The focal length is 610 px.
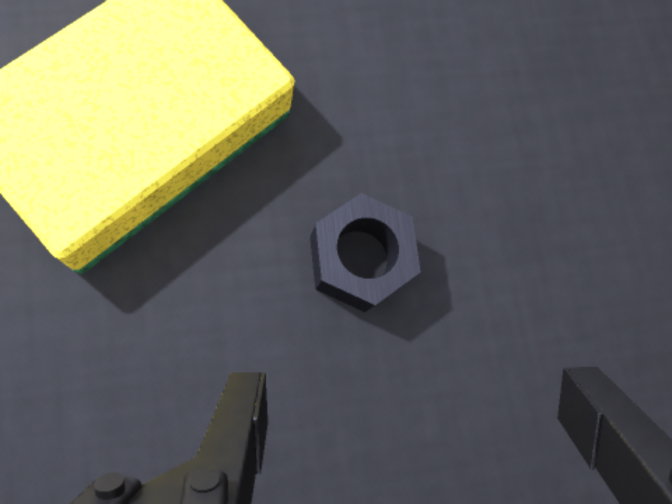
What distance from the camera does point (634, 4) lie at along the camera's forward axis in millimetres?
305

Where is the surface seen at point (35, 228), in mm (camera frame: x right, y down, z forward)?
(-104, -8, 208)

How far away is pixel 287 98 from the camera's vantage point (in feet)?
0.798

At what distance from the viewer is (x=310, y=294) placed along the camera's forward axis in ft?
0.808

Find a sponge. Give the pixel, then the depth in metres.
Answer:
(119,119), 0.221 metres

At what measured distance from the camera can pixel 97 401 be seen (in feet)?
0.737

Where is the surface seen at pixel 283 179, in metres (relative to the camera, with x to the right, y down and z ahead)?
(-0.022, -0.031, 0.256)

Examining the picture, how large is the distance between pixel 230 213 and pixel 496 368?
0.415ft

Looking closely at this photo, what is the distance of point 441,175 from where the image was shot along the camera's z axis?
0.268 meters

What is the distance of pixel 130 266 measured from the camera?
0.238 meters

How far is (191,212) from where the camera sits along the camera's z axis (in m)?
0.247

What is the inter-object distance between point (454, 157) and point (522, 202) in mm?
36

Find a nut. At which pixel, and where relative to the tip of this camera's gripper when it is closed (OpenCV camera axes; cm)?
[381, 228], offset (0.1, -4.1, 10.7)

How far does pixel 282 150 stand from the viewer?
259mm

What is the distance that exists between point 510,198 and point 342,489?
141 millimetres

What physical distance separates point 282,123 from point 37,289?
0.119 metres
